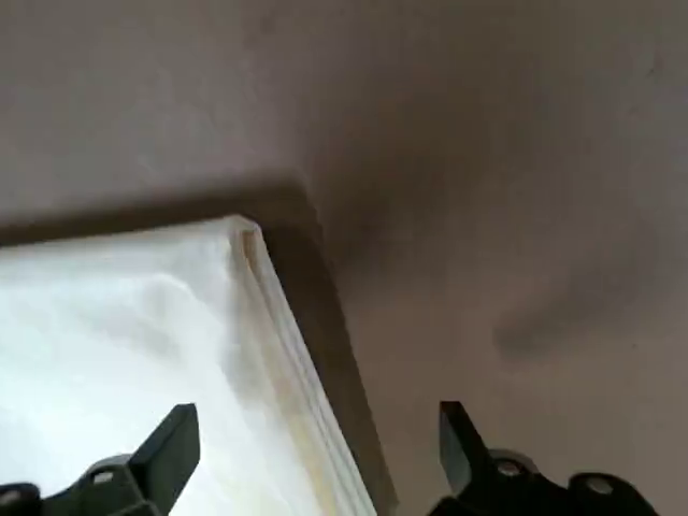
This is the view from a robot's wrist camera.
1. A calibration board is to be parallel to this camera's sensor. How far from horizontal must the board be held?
38°
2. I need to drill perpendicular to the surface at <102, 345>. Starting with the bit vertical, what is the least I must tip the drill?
2°
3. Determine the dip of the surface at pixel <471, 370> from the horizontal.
0°
